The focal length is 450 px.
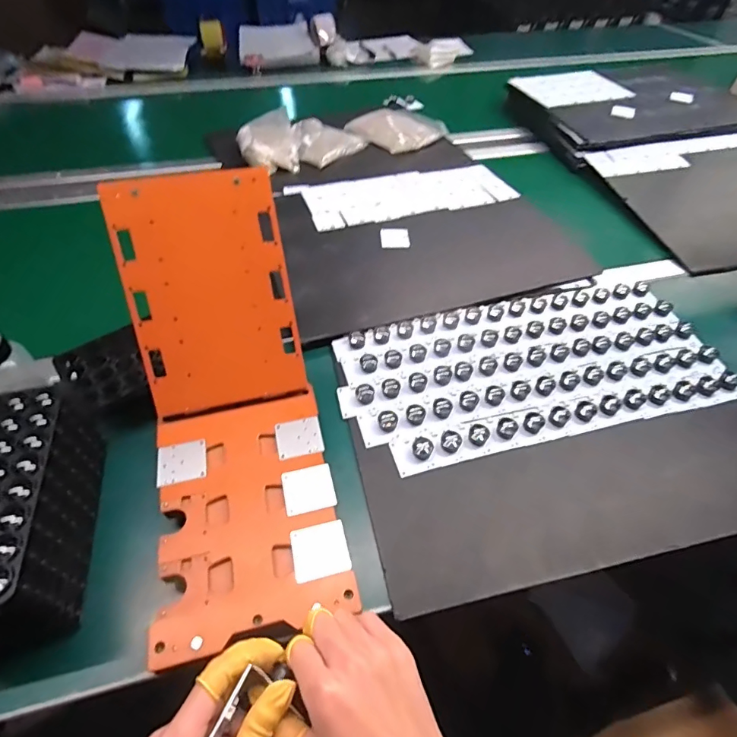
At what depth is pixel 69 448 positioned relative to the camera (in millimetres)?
425

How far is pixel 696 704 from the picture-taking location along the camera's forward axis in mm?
772

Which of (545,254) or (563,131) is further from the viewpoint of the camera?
(563,131)

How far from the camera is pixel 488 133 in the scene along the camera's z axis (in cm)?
102.5

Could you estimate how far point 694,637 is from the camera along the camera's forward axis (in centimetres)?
83.8

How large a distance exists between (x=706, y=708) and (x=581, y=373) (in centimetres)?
68.8

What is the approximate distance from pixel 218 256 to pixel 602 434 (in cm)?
47.0

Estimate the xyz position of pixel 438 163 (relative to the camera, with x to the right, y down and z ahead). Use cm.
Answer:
(14.2, -41.7, 91.4)

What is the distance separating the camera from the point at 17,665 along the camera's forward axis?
1.239ft

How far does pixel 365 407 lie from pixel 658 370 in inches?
15.00

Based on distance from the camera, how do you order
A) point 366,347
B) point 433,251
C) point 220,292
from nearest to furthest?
1. point 220,292
2. point 366,347
3. point 433,251

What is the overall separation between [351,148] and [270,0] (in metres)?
1.72

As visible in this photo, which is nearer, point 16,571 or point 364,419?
point 16,571

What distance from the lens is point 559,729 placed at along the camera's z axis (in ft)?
2.51

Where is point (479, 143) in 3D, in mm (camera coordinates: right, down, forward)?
(245, -498, 991)

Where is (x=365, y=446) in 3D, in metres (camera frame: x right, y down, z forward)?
(-0.003, 0.087, 0.502)

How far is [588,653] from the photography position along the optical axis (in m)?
0.81

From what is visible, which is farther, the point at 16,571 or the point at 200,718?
the point at 16,571

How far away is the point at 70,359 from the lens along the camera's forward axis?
515 millimetres

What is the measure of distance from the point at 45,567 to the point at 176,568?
0.10 m

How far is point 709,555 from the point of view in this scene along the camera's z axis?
827 mm

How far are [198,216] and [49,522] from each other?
303 millimetres

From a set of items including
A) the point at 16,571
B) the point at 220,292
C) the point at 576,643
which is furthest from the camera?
the point at 576,643
